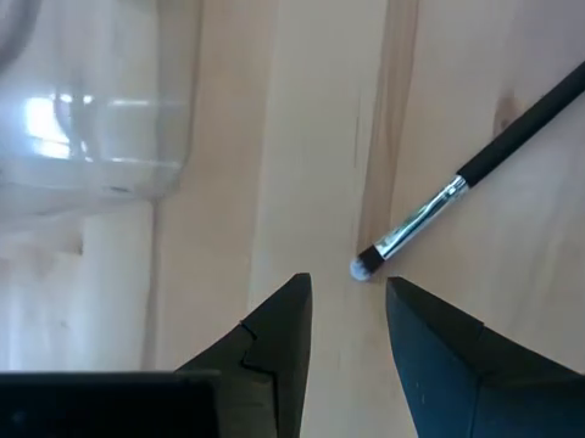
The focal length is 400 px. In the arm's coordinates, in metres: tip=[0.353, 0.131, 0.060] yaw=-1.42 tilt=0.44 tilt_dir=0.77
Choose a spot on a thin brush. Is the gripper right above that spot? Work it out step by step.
Thin brush: pixel (519, 138)
Where the gripper would land: (370, 272)
Error right in the picture ≈ 0.053 m
Error up in the picture ≈ 0.049 m
Picture right, in the arm's axes = (cos(yaw), sin(yaw)) = (cos(-1.42), sin(-1.42)) = (0.150, -0.989)
Picture up, in the arm's axes = (-sin(yaw), cos(yaw)) = (0.989, 0.150)
Move = error right × picture right + error up × picture up = 0.053 × (0.150, -0.989) + 0.049 × (0.989, 0.150) = (0.056, -0.045) m
New position = tip + move = (0.353, 0.131) + (0.056, -0.045) = (0.409, 0.086) m
Length of the move = √(0.056² + (-0.045)²) = 0.072 m
Lined up (within 0.02 m)? 0.072 ≥ 0.02, so no
